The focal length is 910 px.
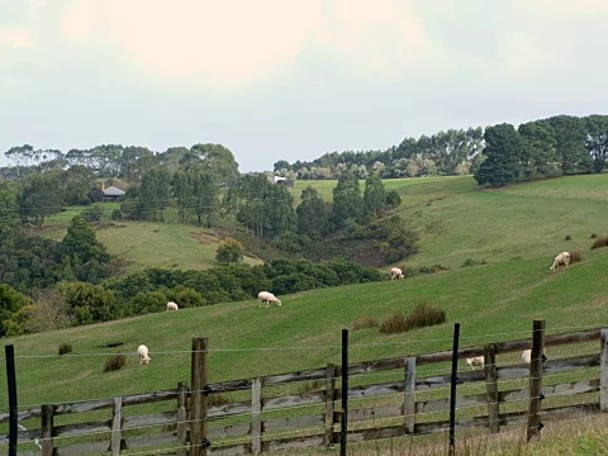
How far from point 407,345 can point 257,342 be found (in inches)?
379

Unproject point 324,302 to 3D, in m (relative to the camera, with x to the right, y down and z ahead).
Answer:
(1.01, 3.57, 43.61)

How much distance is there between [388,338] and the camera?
3208 centimetres

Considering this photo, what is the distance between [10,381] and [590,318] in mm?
24453

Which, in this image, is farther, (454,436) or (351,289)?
(351,289)

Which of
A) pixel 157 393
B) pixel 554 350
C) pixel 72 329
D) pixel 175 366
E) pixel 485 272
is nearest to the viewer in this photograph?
pixel 157 393

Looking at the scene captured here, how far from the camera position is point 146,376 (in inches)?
1380

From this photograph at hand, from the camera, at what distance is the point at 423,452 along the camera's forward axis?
9909mm

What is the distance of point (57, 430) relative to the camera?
42.9ft

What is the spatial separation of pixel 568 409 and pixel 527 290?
2464cm

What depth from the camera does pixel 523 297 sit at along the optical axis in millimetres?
36555

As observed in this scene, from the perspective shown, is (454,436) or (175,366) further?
(175,366)

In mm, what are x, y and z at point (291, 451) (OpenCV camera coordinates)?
(-183, 3419, 13864)

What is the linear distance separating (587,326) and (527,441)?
17029 millimetres

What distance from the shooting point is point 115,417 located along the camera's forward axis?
523 inches

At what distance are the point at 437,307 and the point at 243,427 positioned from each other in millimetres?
24651

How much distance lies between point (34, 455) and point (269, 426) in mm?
5374

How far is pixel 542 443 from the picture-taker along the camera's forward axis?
1186 centimetres

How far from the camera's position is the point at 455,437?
12986mm

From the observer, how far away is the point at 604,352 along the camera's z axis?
1369 cm

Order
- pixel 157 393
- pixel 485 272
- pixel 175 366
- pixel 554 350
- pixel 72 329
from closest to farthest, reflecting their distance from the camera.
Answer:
1. pixel 157 393
2. pixel 554 350
3. pixel 175 366
4. pixel 485 272
5. pixel 72 329

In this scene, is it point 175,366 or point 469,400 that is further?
point 175,366

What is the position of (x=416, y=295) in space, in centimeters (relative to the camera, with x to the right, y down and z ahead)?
(512, 310, 4124)
